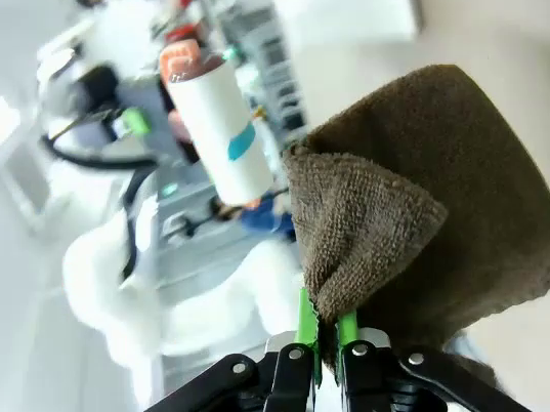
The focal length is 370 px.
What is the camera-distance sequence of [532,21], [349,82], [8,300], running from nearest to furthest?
1. [532,21]
2. [349,82]
3. [8,300]

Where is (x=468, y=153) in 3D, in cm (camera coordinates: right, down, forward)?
(7.1, -1.9, 12.4)

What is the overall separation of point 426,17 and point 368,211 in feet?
0.738

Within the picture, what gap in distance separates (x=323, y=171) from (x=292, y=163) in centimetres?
1.3

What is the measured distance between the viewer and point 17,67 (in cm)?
273.4

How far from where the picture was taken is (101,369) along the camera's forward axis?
2.473 m

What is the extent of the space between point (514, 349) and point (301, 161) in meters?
0.328

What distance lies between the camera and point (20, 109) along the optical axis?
8.613 feet

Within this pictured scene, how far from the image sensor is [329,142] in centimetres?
13.5

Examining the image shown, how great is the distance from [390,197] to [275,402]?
69 millimetres

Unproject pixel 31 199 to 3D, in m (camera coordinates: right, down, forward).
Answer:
(-1.843, -0.047, 2.419)

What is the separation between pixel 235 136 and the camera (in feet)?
0.794

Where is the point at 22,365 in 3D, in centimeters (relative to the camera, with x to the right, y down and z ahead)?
(-144.9, 93.5, 167.4)

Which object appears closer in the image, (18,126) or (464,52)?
(464,52)

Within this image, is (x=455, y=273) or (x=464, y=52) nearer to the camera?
(x=455, y=273)

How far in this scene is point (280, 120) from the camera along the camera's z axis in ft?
6.790

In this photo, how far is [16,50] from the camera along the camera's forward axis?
2.774 meters

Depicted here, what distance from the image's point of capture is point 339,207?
123 millimetres

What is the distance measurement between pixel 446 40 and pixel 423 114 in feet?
0.564

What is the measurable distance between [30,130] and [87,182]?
3.087ft

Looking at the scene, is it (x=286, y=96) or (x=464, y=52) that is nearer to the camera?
(x=464, y=52)

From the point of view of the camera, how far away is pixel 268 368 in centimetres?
10.0

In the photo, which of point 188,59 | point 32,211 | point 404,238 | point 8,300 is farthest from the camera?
point 32,211
